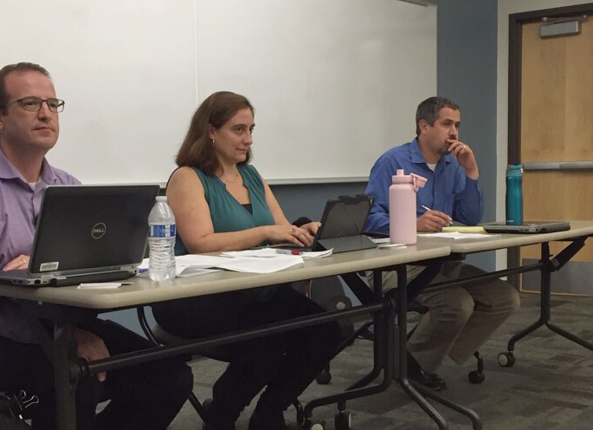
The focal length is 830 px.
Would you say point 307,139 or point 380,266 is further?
point 307,139

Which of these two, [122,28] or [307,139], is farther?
[307,139]

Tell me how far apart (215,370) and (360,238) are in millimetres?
1531

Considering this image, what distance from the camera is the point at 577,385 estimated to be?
10.8 ft

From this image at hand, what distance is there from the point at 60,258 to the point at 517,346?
2.92 meters

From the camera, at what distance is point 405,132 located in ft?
16.9

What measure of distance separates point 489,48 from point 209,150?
376 cm

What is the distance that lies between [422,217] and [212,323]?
976mm

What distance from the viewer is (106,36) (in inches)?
133

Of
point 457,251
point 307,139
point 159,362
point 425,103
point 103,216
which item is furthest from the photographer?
point 307,139

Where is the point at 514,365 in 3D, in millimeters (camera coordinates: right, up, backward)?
(962, -663, -3661)

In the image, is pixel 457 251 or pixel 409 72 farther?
pixel 409 72

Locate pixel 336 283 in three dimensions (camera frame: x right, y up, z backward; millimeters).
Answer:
(144, -247, -3004)

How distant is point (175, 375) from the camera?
2.01 meters

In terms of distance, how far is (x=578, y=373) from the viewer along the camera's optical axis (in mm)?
3501

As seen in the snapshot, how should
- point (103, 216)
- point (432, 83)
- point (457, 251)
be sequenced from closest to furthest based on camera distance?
1. point (103, 216)
2. point (457, 251)
3. point (432, 83)

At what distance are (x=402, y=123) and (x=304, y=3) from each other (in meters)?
1.11

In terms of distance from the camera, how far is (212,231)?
2423mm

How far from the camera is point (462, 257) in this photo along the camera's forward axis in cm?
254

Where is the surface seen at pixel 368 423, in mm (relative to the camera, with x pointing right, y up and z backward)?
(246, -711, -2819)

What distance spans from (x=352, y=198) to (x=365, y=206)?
13cm

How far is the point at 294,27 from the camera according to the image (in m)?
4.30

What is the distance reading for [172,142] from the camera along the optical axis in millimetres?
3699
